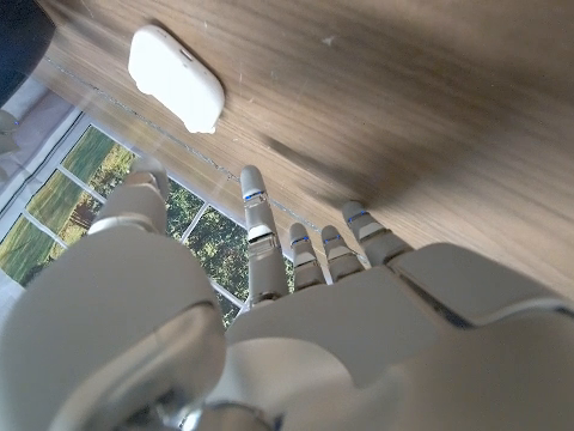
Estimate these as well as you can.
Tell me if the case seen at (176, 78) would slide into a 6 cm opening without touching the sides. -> Yes.
